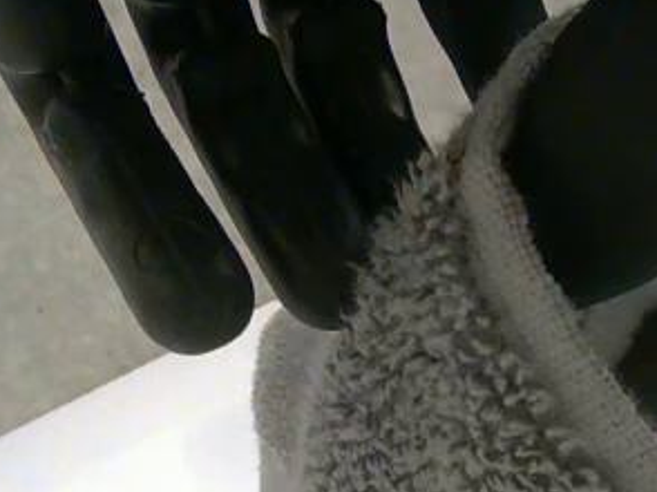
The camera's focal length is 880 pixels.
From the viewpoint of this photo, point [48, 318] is 0.641 meters away.
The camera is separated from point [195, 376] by 0.576 meters.
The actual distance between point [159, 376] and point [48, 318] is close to 0.094 meters.
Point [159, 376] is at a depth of 0.612 meters.
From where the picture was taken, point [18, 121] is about 0.622 meters away.
